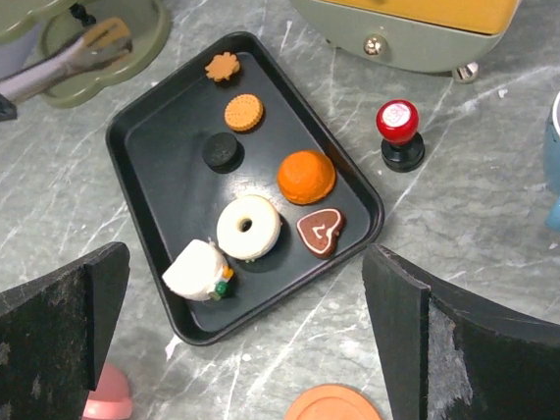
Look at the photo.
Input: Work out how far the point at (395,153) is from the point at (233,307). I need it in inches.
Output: My estimate is 8.8 inches.
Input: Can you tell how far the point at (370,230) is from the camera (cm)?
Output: Looks like 41.4 centimetres.
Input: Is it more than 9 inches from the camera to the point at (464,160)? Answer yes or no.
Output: yes
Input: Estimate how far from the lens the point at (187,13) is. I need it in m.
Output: 0.629 metres or so.
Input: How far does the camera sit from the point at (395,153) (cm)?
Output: Looks like 41.5 centimetres.
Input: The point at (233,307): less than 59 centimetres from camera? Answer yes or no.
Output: yes
